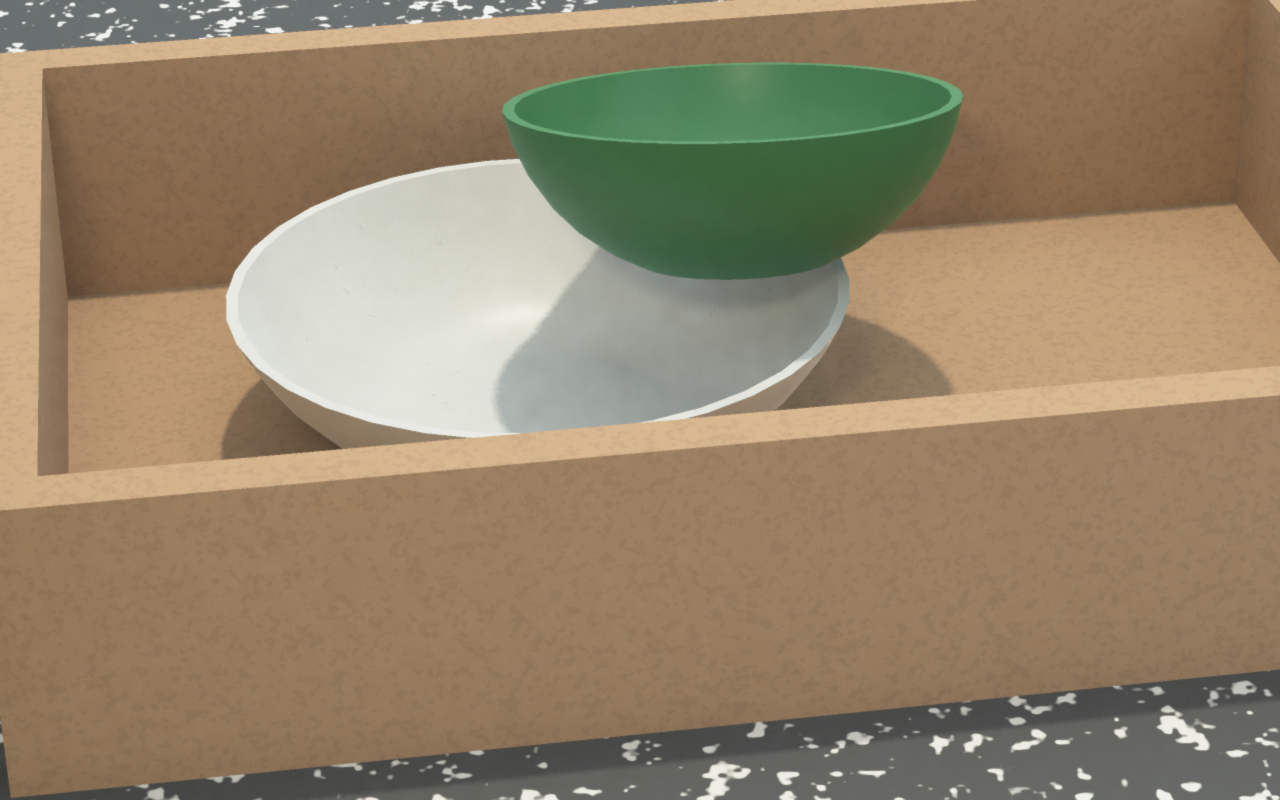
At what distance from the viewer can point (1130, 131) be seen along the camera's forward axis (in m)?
0.98

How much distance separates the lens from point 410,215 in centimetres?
92.1

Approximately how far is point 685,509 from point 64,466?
0.20 meters

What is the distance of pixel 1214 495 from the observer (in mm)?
750

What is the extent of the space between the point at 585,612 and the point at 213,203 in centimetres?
25.8

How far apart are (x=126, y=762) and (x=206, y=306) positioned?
23.4cm

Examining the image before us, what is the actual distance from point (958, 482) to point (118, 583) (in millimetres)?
189

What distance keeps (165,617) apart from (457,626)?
2.57 inches

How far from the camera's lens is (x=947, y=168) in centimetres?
97.7

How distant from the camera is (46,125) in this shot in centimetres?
91.3

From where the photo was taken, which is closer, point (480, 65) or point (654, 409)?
point (654, 409)

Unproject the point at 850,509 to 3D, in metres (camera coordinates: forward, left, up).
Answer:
(0.737, -0.048, -0.025)

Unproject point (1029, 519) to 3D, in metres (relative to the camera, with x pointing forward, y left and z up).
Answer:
(0.745, -0.089, -0.027)

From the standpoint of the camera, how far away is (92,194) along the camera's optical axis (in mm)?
939

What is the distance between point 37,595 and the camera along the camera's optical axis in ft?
2.35

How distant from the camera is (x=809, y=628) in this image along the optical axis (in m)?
0.75

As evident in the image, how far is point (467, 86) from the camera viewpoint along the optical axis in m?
0.94

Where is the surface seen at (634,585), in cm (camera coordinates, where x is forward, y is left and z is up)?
(73.7, 0.1, -4.2)

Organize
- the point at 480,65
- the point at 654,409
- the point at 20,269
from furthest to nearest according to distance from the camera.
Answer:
the point at 480,65
the point at 654,409
the point at 20,269

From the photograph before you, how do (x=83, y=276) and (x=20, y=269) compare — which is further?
(x=83, y=276)

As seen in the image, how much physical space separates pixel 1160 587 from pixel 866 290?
0.21 m

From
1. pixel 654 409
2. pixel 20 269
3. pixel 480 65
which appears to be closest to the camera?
pixel 20 269
